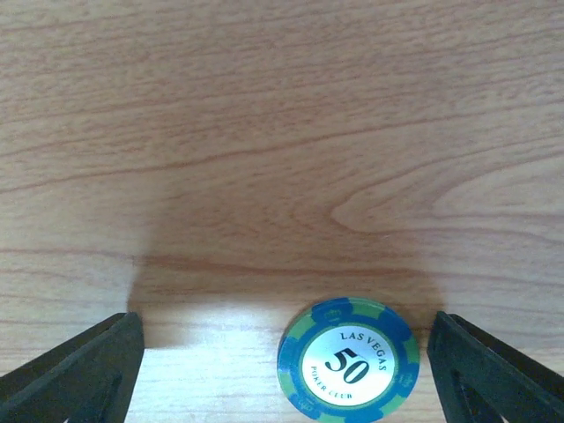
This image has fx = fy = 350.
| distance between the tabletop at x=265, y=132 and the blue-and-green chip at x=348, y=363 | 2.6 in |
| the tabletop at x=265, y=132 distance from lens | 3.4 in |
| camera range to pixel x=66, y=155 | 3.4 in |
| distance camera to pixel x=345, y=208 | 3.5 in |
